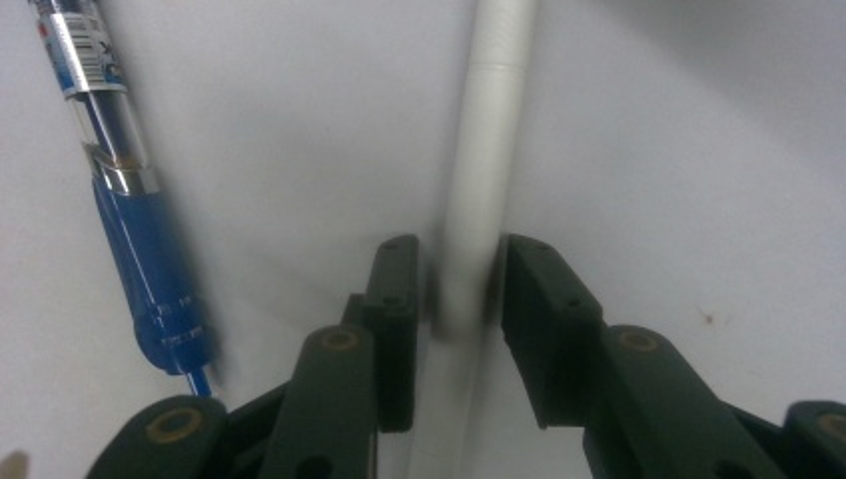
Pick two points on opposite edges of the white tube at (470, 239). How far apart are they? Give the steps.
True size ≈ 1.1 cm
Edges: (443, 235), (497, 243)
Apparent size = √((497 - 443)² + (243 - 235)²) = 55 px
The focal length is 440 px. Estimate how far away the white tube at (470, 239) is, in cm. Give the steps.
Distance from the camera = focal length · true size / apparent size = 440 · 1.1 / 55 = 8.8 cm
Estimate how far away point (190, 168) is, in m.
0.104
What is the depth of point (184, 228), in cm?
10.7
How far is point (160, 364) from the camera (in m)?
0.102
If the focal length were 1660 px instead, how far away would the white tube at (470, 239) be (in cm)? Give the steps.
Distance from the camera = focal length · true size / apparent size = 1660 · 1.1 / 55 = 33.2 cm
